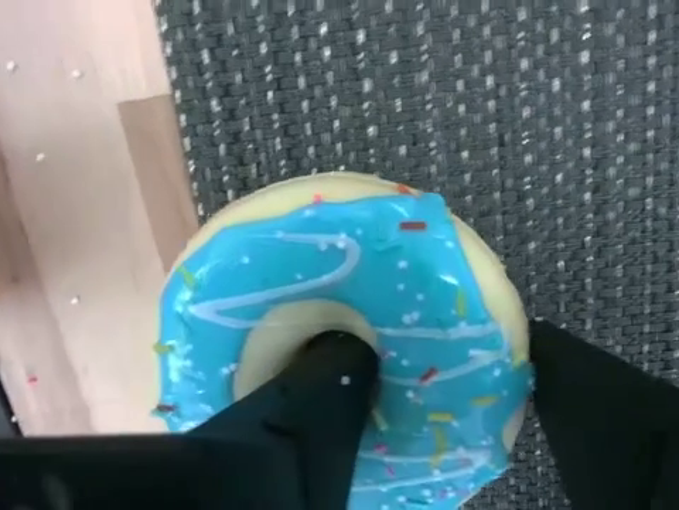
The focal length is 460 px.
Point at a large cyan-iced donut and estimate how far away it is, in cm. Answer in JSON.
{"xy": [340, 252], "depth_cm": 7.9}
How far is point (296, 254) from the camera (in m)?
0.080
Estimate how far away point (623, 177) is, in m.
0.100
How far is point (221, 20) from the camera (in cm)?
9.4
